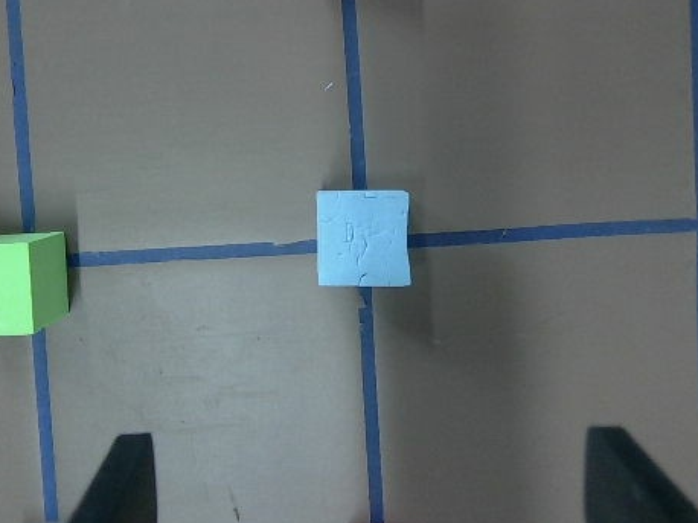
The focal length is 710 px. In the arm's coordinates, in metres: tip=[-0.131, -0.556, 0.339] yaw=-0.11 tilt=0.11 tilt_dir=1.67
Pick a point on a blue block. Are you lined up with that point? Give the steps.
Blue block: pixel (361, 226)
Going straight down, the gripper lands at: (344, 280)
Offset right in the picture ≈ 0.011 m
Offset up in the picture ≈ 0.034 m
Picture right, in the arm's axes = (cos(yaw), sin(yaw)) = (cos(-0.11), sin(-0.11)) = (0.994, -0.110)
Picture up, in the arm's axes = (-sin(yaw), cos(yaw)) = (0.110, 0.994)
Move = offset right · picture right + offset up · picture up = 0.011 · (0.994, -0.110) + 0.034 · (0.110, 0.994) = (0.015, 0.033) m
Goal = tip + move = (-0.131, -0.556) + (0.015, 0.033) = (-0.116, -0.523) m
Length of the move = √(0.015² + 0.033²) = 0.036 m
Lined up (within 0.02 m)? 0.036 ≥ 0.02, so no
